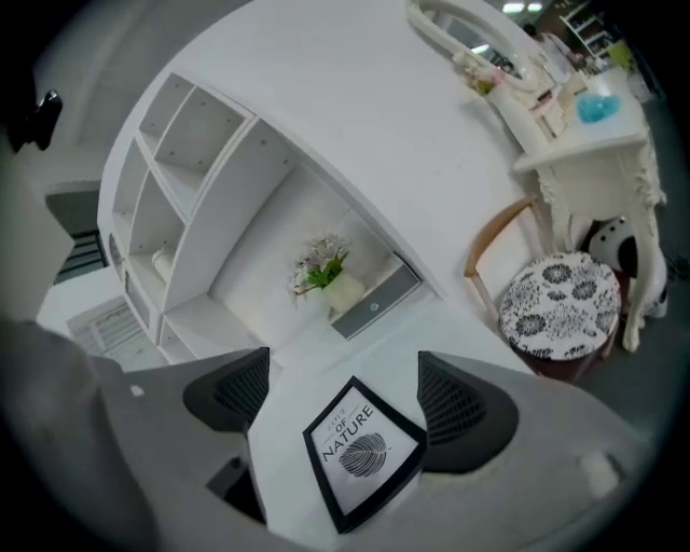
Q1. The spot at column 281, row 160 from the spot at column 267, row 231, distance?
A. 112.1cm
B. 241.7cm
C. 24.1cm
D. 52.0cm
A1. C

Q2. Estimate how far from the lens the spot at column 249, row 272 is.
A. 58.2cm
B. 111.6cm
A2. A

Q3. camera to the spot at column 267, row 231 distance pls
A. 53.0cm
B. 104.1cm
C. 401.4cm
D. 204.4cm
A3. A

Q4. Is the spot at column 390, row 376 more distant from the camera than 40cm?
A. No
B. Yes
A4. A

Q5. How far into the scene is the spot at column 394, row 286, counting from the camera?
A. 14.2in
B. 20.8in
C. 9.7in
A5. A

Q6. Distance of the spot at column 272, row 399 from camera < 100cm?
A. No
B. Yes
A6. B

